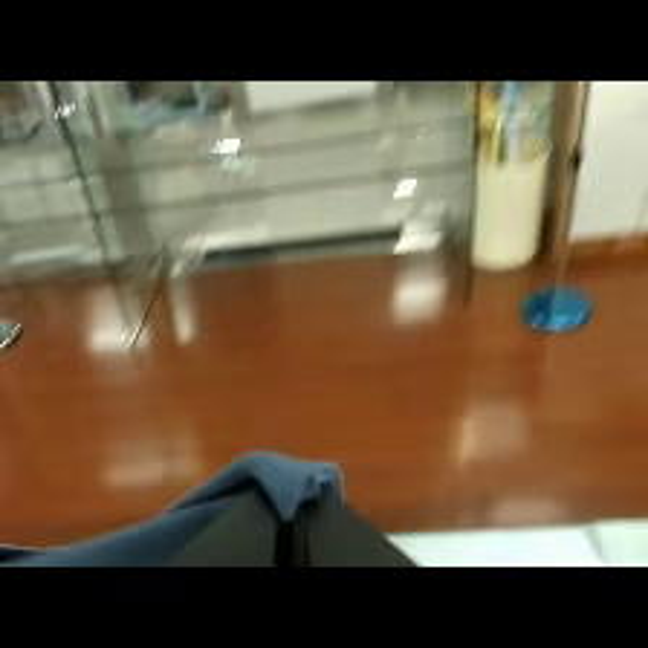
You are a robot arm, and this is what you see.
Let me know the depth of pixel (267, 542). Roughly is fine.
146 millimetres
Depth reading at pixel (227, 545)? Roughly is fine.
139 millimetres
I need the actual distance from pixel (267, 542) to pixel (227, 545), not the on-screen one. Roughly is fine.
11 millimetres
